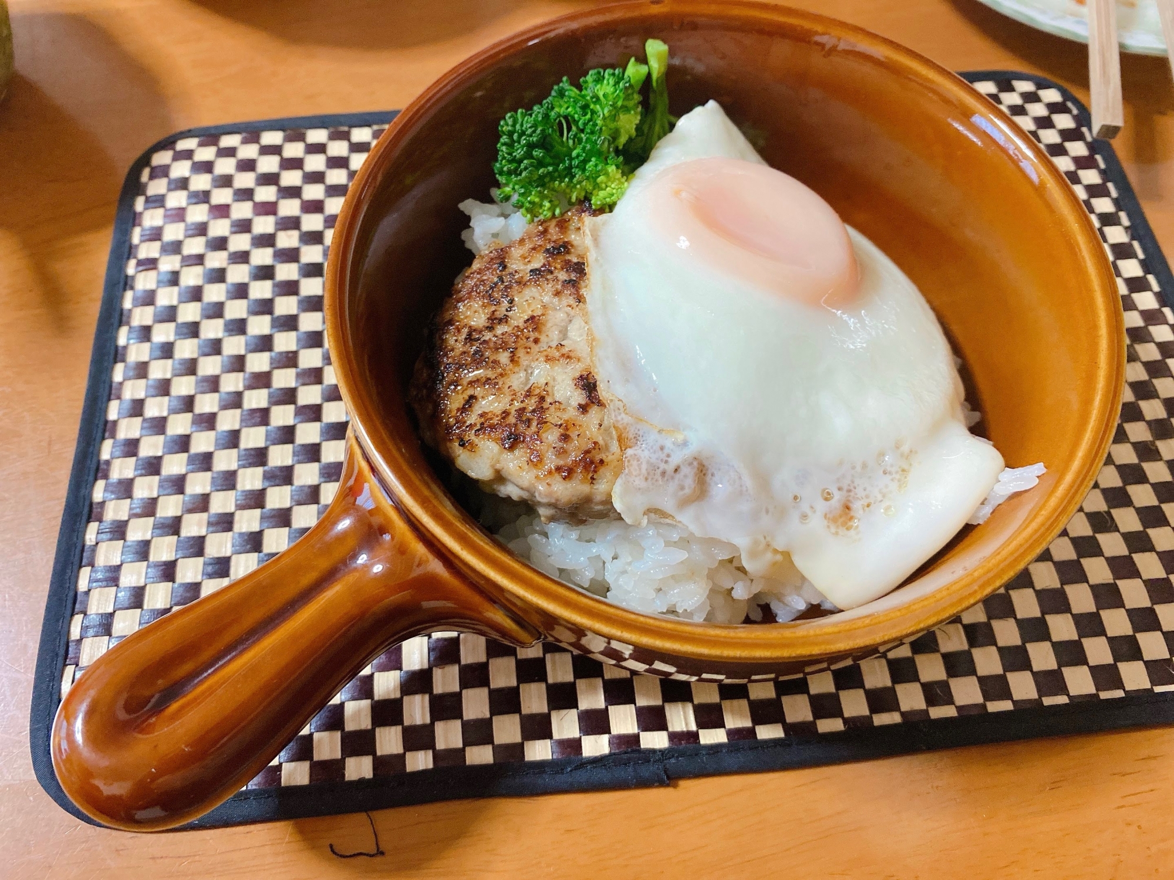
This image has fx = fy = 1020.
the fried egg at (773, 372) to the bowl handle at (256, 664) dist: 4.2 inches
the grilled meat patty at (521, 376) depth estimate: 8.1 inches
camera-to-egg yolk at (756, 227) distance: 8.1 inches
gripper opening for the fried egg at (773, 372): 3.7 inches
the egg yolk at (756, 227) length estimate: 1.8 inches
